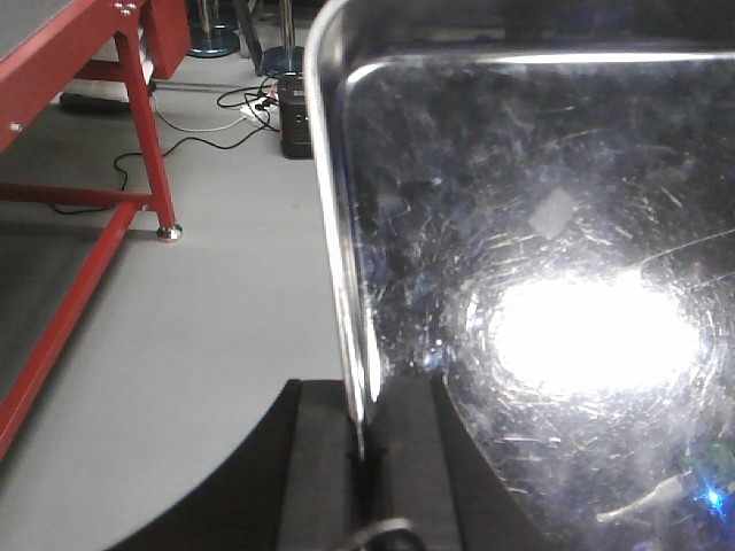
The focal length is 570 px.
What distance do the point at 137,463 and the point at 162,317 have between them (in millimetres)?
404

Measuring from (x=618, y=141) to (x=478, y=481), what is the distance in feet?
0.490

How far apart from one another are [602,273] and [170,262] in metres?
1.632

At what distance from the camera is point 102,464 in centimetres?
123.4

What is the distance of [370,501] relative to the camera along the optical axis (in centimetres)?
8.5

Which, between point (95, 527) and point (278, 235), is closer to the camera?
point (95, 527)

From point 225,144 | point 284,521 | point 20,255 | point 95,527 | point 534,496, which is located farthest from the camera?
point 225,144

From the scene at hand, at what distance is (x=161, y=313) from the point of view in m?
1.568

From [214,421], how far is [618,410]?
4.465ft

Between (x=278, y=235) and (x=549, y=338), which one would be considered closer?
(x=549, y=338)

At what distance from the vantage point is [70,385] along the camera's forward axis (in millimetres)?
1311

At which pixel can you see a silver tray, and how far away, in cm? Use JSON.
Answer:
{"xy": [518, 172], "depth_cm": 18.4}

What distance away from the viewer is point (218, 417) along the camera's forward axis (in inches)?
55.89

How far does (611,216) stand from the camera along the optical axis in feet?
0.608

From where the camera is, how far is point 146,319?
153.7 centimetres

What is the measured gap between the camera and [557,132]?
18.9cm

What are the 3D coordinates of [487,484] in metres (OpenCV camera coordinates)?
(0.019, 0.033, 0.080)

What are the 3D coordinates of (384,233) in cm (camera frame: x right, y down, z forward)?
(0.9, -0.5, 17.4)
